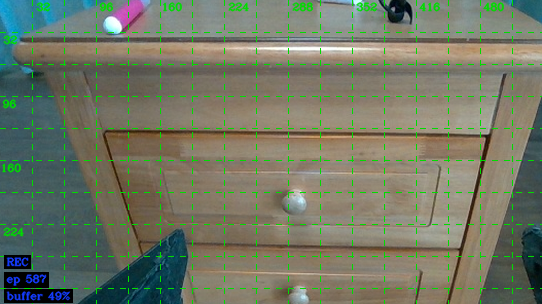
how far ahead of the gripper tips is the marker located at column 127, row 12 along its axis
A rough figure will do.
about 320 millimeters
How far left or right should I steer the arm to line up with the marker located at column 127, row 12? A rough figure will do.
left: 186 millimeters
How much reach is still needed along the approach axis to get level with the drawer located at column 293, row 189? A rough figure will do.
about 269 millimeters
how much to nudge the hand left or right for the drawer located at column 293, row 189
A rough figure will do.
left: 30 millimeters
